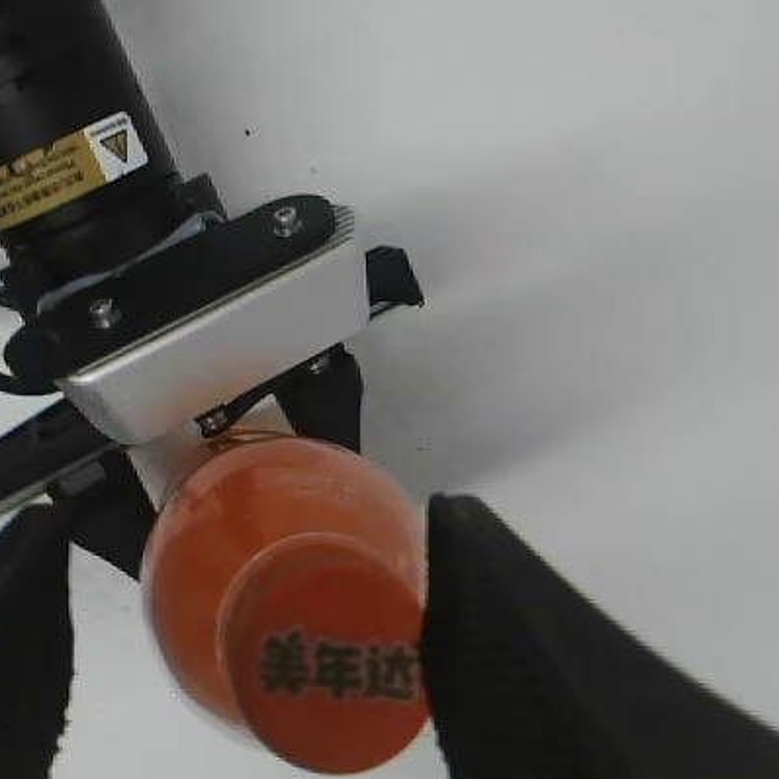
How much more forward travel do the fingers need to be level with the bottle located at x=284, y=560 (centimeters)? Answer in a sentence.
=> Counting only the direction the gripper points, the bottle located at x=284, y=560 is ahead of the jaw tips by 0.9 centimeters.
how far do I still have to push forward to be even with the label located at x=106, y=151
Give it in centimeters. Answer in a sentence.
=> In the gripper's forward direction, the gap from the tips to the label located at x=106, y=151 measures 15.3 centimeters.
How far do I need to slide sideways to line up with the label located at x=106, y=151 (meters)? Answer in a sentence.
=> The TCP must translate sideways to align with the label located at x=106, y=151, by 0.036 meters left.
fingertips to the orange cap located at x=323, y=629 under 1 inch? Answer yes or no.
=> Yes
